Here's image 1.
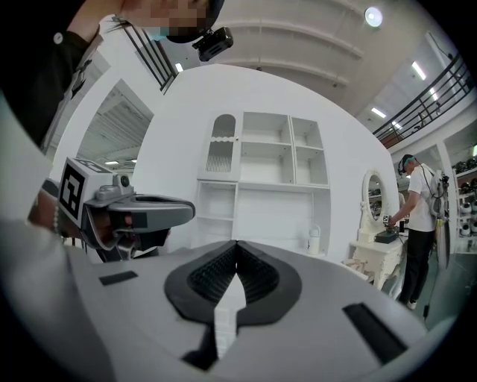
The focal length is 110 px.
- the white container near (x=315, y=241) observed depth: 68.3cm
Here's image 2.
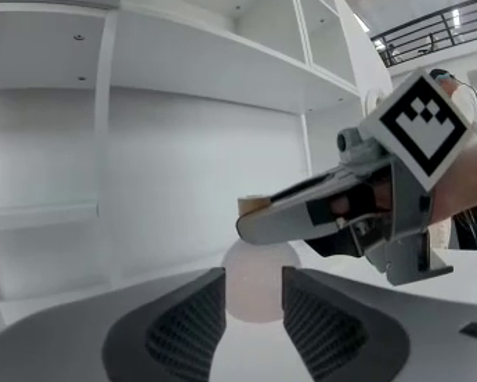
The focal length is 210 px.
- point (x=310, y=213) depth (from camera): 13.7cm
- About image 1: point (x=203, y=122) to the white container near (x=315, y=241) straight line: 158.9cm
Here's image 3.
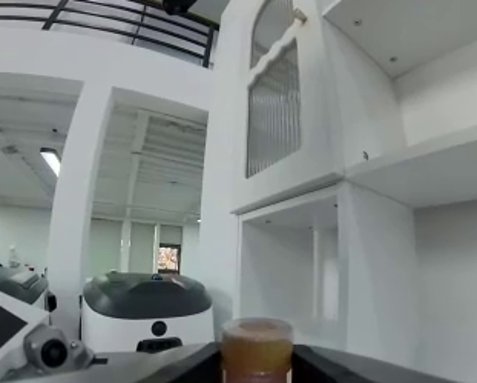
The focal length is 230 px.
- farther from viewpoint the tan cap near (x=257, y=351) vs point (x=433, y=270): Point (x=433, y=270)
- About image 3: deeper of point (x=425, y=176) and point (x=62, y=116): Point (x=62, y=116)
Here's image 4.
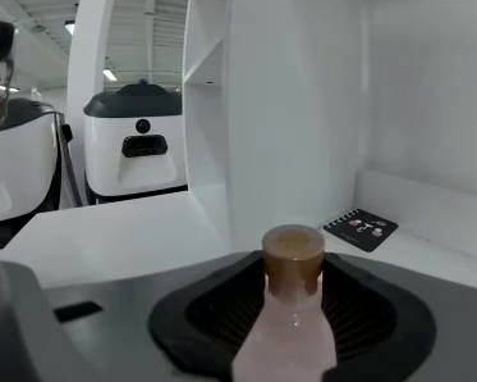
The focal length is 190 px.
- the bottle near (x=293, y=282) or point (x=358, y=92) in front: The bottle near (x=293, y=282)
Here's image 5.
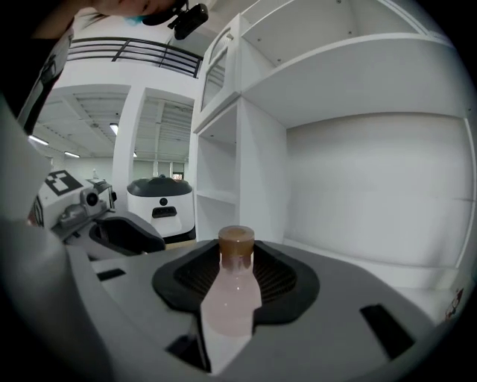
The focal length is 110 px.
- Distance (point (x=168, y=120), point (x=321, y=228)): 319.6cm
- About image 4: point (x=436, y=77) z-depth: 14.7cm
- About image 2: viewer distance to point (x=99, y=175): 20.1cm
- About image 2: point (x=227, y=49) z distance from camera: 32.1cm
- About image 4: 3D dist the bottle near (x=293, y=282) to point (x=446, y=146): 28.5cm
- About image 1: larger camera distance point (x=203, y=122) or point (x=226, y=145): Point (x=203, y=122)
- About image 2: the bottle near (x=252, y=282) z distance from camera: 16.4cm
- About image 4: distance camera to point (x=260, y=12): 15.4cm
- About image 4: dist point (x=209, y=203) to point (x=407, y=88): 42.2cm
